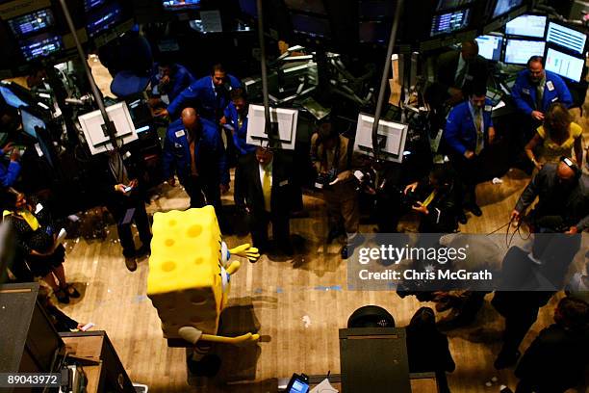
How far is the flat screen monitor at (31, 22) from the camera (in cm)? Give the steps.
Edge pixels: (11, 30), (53, 16)
Physical size ≈ 37.5 cm
Size in the image = √((53 - 11)² + (30 - 16)²) = 44 px
Focal length ≈ 670 px
Depth = focal length × physical size / size in the image = 670 × 37.5 / 44 = 571.0 cm
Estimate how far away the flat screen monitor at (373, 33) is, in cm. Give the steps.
Edge pixels: (358, 32), (390, 32)
Physical size ≈ 26.3 cm
Size in the image = 390 - 358 = 32 px
Depth = focal length × physical size / size in the image = 670 × 26.3 / 32 = 550.7 cm
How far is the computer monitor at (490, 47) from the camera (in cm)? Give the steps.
Edge pixels: (476, 40), (502, 40)
Physical size ≈ 28.7 cm
Size in the image = 502 - 476 = 26 px
Depth = focal length × physical size / size in the image = 670 × 28.7 / 26 = 739.6 cm
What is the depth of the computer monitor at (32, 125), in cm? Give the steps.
Edge pixels: (19, 112), (45, 128)
Physical size ≈ 29.6 cm
Size in the image = √((45 - 19)² + (128 - 112)²) = 31 px
Depth = focal length × physical size / size in the image = 670 × 29.6 / 31 = 639.7 cm
